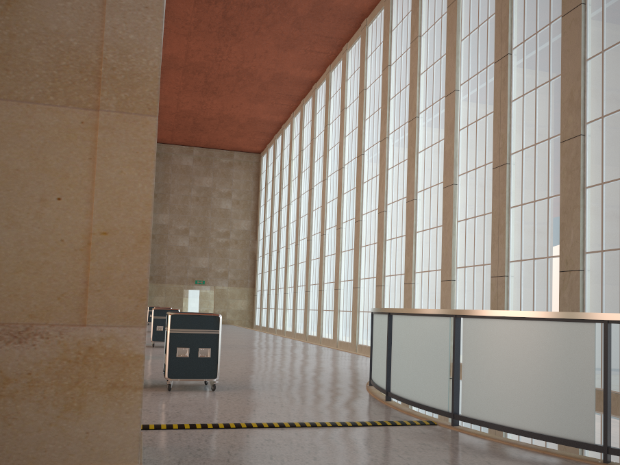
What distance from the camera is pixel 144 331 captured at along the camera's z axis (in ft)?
19.0

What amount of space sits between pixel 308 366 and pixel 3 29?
1370 centimetres

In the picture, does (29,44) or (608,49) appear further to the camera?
(608,49)

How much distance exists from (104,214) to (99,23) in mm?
1869

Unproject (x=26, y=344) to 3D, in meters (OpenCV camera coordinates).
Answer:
(-2.59, 1.03, 5.49)

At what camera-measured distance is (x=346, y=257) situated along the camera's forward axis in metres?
33.7

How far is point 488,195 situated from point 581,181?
4.57 meters

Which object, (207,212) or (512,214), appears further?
(207,212)

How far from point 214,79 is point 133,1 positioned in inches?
1481

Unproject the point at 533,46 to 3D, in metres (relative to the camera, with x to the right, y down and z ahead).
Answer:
(6.65, -5.53, 18.40)

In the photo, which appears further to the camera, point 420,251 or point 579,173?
point 420,251

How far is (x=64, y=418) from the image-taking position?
550 cm

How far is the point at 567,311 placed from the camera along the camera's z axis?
15.6 metres

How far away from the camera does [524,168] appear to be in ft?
60.0

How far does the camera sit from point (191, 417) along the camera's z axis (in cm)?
900

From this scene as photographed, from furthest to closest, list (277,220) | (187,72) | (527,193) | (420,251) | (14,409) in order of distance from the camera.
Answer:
(277,220) → (187,72) → (420,251) → (527,193) → (14,409)

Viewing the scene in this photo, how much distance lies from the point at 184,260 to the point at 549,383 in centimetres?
5360

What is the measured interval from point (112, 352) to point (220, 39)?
33.2m

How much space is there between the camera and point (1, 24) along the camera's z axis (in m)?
5.80

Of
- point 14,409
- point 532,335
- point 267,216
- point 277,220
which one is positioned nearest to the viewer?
point 14,409

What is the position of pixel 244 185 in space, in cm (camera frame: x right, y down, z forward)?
(-655, -473, 6141)

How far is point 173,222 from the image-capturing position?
5912cm

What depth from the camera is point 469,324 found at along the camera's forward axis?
29.0ft
